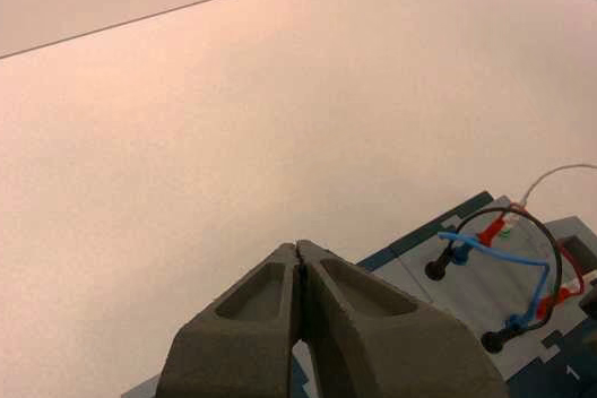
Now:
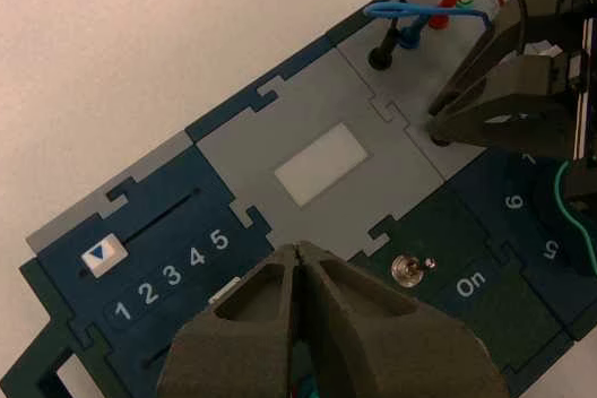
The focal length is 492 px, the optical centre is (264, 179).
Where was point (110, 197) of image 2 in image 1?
hidden
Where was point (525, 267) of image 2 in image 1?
out of view
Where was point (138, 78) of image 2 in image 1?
[218, 264]
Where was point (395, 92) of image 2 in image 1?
[449, 300]
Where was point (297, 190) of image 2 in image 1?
hidden
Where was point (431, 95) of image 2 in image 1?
[479, 306]
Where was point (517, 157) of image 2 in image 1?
[561, 371]
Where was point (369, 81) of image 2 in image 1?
[426, 289]
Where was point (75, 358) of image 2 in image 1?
out of view
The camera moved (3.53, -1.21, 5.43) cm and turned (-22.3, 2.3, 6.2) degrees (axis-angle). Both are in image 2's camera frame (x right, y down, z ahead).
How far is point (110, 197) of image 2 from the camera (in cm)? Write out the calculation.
Same point in image 1: hidden, so can't triangulate
Depth by eye ≈ 25.6 cm
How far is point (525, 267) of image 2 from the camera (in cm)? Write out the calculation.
Same point in image 1: out of view, so can't triangulate
Depth by eye ≈ 26.5 cm
